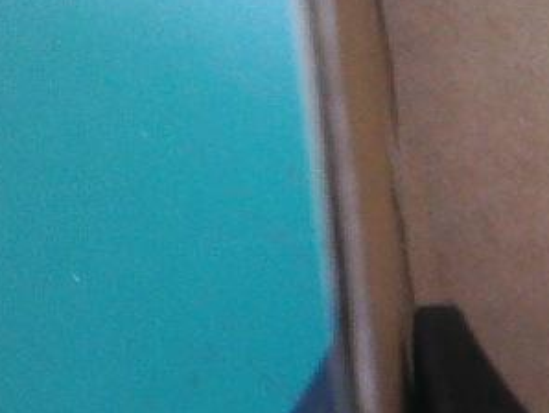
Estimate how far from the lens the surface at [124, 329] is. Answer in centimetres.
approximately 41.4 cm

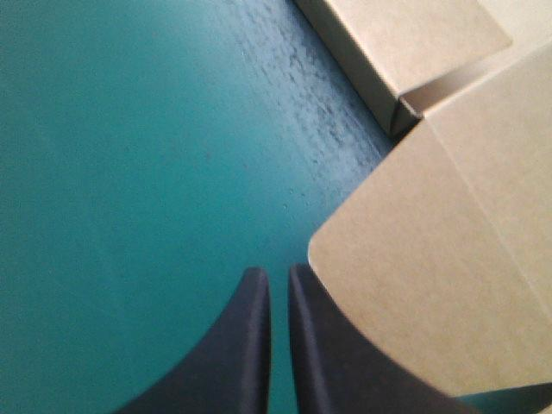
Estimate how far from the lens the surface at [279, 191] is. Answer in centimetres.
approximately 34.2 cm

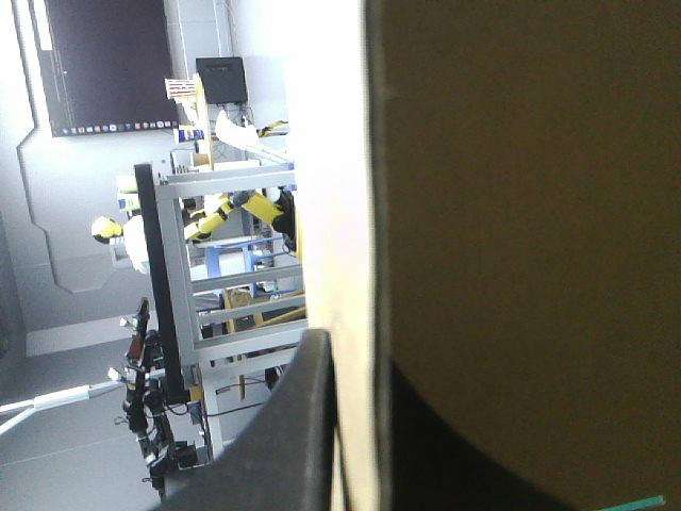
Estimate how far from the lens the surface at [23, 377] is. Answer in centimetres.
approximately 371.1 cm

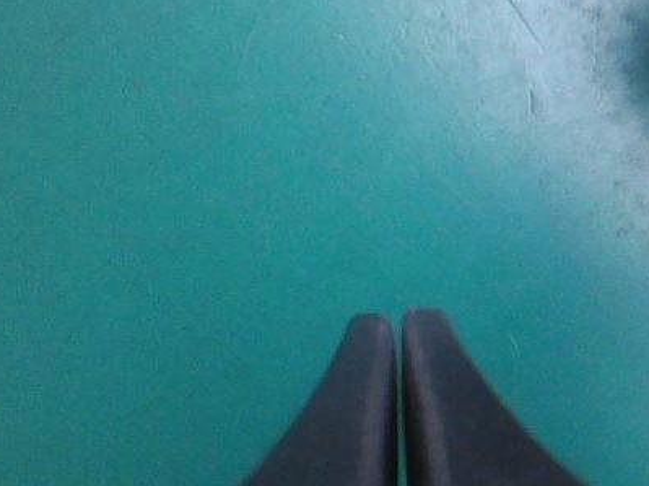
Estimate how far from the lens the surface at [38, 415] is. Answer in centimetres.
approximately 27.2 cm

